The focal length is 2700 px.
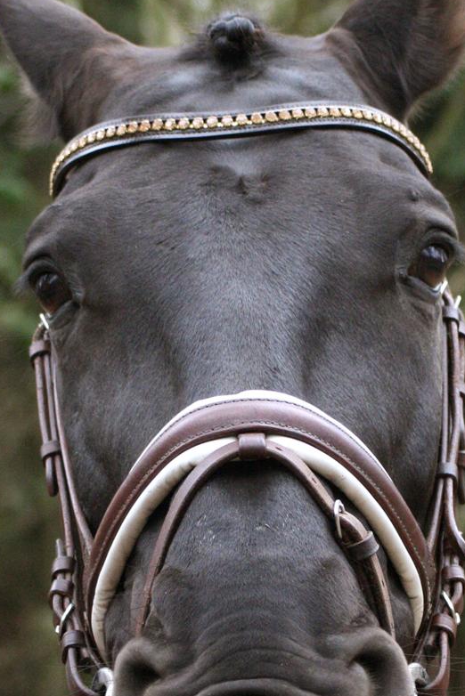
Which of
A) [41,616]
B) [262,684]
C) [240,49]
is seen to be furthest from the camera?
[41,616]

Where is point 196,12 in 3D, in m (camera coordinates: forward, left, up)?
(14.73, 0.19, 1.82)

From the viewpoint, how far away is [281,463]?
4113 millimetres

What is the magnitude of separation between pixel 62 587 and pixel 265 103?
3.31ft

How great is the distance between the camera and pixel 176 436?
4.29 meters

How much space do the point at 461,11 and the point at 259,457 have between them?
243 centimetres

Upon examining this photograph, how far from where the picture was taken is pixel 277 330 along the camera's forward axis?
4531 millimetres

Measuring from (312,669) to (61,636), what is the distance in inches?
56.4

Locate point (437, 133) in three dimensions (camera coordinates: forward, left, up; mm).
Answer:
(17885, -1354, 1416)

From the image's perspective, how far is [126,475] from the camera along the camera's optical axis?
4.67 meters

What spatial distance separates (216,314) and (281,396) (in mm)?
309

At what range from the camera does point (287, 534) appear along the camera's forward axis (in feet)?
13.1

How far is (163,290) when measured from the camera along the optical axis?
4.74 m

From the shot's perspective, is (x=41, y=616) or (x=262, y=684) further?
(x=41, y=616)

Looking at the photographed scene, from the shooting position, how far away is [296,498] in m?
4.11

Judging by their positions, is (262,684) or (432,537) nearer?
(262,684)

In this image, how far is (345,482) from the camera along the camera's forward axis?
14.0 feet

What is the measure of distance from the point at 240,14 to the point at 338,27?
0.68 meters

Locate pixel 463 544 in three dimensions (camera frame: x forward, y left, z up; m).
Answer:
(5.09, -0.44, -0.37)

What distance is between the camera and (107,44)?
6.31m

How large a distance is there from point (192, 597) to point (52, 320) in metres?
1.50

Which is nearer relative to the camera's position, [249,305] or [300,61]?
[249,305]

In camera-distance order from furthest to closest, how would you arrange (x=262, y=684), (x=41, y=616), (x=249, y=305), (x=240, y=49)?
1. (x=41, y=616)
2. (x=240, y=49)
3. (x=249, y=305)
4. (x=262, y=684)
